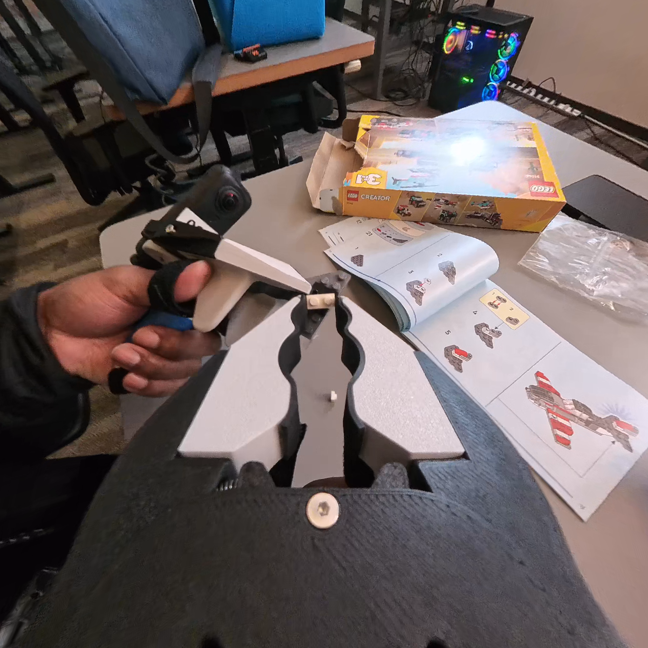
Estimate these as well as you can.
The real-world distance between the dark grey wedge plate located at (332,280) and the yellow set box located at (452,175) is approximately 293 mm.
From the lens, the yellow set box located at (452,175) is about 348 mm away.
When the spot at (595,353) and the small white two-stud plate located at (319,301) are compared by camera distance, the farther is the spot at (595,353).
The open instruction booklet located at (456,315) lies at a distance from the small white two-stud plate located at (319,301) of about 201 mm.
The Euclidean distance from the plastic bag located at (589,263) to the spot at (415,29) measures 2727 mm.
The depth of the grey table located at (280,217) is 395 mm.
